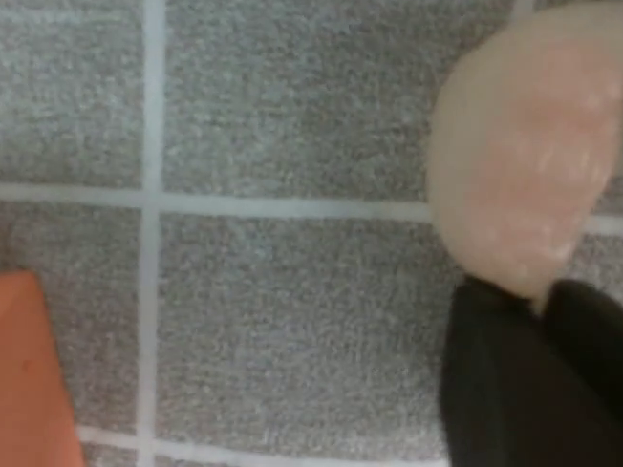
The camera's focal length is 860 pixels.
**Question:** What's the real length of the pinkish dumpling, longest dimension?
[A] 136 mm [B] 58 mm [C] 89 mm [D] 38 mm
**Answer:** D

